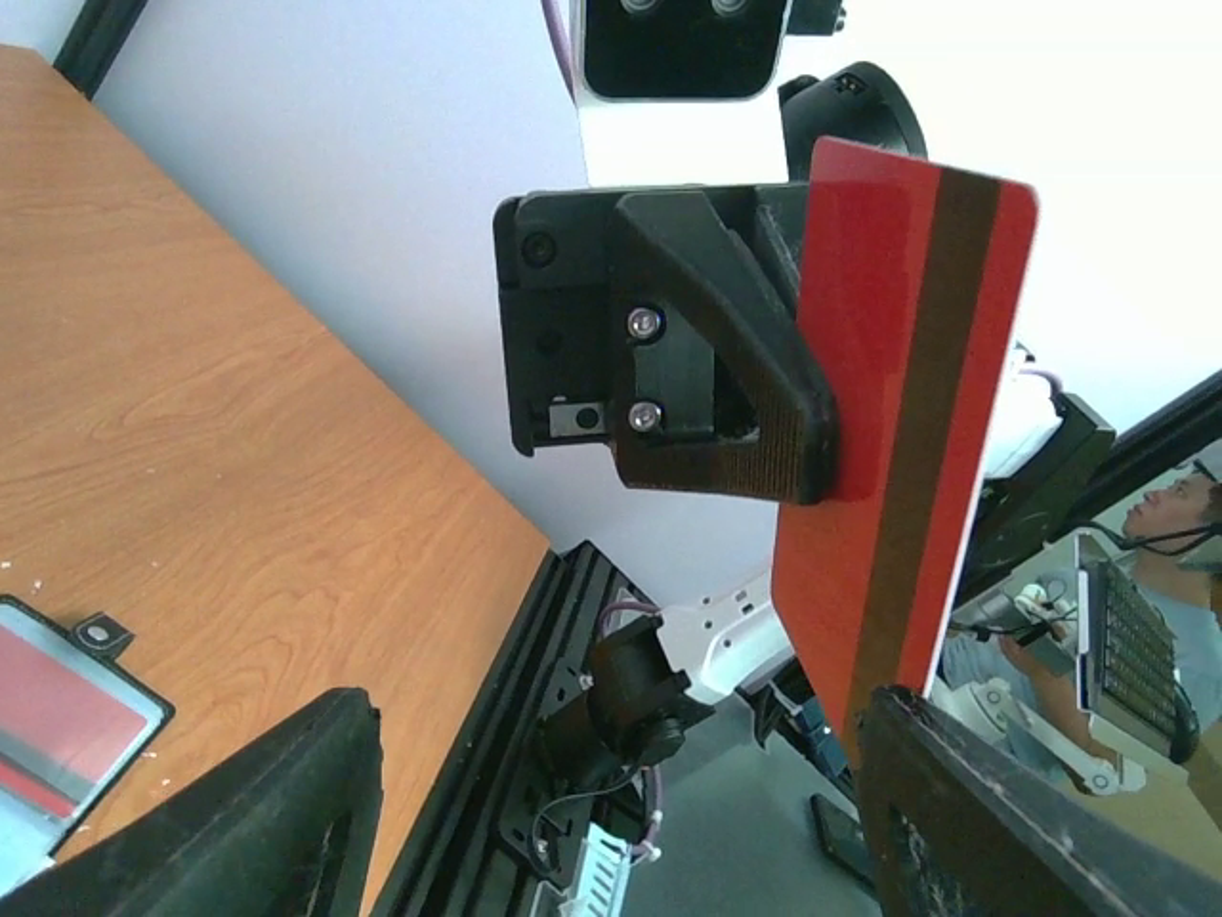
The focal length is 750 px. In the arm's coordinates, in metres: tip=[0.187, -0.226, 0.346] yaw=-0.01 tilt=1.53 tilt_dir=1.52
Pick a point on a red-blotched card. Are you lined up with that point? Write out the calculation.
Red-blotched card: pixel (919, 247)
Spot straight below the gripper: (615, 734)
Gap right in the image ≈ -0.014 m (measured parallel to the ground, though from here the point appears right of the landing spot)
Gap up in the image ≈ 0.017 m
Image right, in the arm's axes = (cos(yaw), sin(yaw)) = (cos(-0.01), sin(-0.01)) = (1.000, -0.010)
Image up, in the arm's axes = (-sin(yaw), cos(yaw)) = (0.010, 1.000)
Move = gap right × image right + gap up × image up = -0.014 × (1.000, -0.010) + 0.017 × (0.010, 1.000) = (-0.014, 0.017) m
New position = tip + move = (0.187, -0.226) + (-0.014, 0.017) = (0.173, -0.209) m
Length of the move = √((-0.014)² + 0.017²) = 0.022 m
Lined up (within 0.02 m)? 0.022 ≥ 0.02, so no
